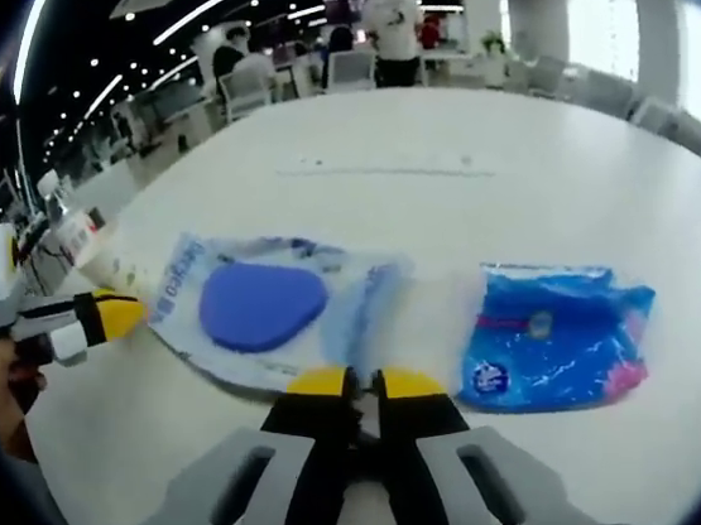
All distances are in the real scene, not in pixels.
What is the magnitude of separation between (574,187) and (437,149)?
0.190 metres

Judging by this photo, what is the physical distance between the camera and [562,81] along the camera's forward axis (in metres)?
1.313

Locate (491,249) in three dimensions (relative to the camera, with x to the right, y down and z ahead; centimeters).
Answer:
(11.0, -1.0, 18.8)

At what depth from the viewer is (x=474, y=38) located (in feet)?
10.643

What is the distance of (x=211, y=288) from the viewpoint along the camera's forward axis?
0.199 m

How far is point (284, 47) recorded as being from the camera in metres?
2.386

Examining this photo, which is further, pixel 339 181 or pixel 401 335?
pixel 339 181

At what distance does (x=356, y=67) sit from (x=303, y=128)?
1.859 metres

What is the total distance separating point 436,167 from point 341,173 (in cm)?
11.5

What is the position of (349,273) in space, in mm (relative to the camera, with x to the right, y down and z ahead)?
(-1, 7, 187)

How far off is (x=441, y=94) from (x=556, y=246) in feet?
2.066

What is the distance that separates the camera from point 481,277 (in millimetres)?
173

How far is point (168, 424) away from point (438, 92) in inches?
33.51

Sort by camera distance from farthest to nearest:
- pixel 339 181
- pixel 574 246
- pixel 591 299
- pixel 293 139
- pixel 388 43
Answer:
1. pixel 388 43
2. pixel 293 139
3. pixel 339 181
4. pixel 574 246
5. pixel 591 299

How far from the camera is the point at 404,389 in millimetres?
89

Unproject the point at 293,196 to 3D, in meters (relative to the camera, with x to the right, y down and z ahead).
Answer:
(-0.065, -0.075, 0.296)

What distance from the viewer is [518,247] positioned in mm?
184

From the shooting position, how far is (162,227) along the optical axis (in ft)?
1.058

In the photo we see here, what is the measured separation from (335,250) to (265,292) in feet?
0.203

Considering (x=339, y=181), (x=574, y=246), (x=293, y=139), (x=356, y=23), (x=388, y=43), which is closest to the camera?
(x=574, y=246)

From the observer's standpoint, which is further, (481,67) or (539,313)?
(481,67)

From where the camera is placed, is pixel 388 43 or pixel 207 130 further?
pixel 207 130

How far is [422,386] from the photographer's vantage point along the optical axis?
9.0 cm
